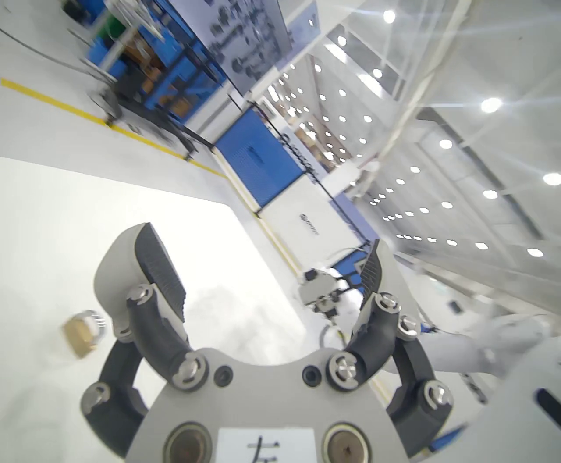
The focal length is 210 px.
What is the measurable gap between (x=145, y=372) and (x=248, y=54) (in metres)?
2.913

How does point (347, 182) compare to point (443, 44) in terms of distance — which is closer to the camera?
point (443, 44)

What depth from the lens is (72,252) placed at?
0.287 metres

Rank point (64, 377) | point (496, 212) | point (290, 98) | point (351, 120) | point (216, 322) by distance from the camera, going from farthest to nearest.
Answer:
point (290, 98) → point (351, 120) → point (496, 212) → point (216, 322) → point (64, 377)

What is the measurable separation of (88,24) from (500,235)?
8609mm

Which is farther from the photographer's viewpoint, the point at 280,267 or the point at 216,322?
the point at 280,267

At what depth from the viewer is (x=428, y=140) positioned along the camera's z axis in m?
4.462

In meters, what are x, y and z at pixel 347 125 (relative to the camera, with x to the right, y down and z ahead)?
(2.273, -3.216, 6.258)

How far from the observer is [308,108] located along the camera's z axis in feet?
21.843

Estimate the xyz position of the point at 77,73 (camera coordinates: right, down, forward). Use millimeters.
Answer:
(-1825, -1468, 1763)

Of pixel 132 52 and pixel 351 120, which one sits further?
pixel 351 120

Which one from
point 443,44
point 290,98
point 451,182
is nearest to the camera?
point 443,44

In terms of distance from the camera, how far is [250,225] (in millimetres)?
3129

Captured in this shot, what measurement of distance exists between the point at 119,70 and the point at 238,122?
1.788m

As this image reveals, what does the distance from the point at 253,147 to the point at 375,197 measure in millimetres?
5094

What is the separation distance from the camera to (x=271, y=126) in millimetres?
3491

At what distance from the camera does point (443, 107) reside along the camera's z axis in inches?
148.53

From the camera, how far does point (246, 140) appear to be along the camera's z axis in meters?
3.585

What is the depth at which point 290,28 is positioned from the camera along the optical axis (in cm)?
262.5

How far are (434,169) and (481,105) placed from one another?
70.10 inches

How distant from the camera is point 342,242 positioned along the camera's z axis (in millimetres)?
3242

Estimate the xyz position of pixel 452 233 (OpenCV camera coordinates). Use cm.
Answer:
(509.2, 4.9, 570.2)

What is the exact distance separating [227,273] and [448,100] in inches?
203.30
